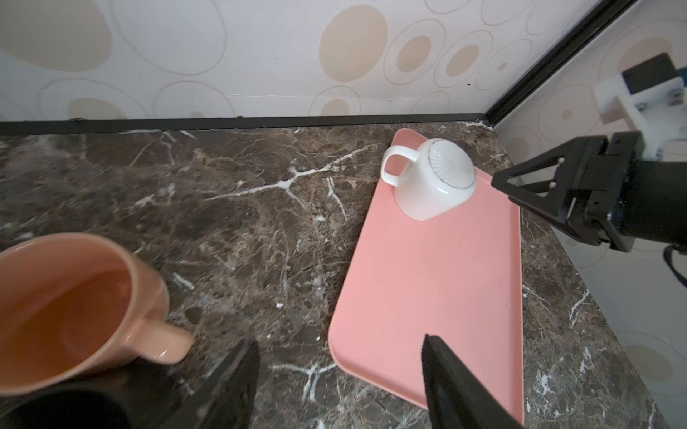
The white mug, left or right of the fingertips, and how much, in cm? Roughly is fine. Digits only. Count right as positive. 12
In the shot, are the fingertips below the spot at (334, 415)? no
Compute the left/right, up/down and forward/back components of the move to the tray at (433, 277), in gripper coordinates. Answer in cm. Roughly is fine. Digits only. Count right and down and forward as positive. (14, 14, 21)
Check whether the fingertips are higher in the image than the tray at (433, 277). no
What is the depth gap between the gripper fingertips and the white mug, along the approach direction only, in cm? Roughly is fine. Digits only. 22
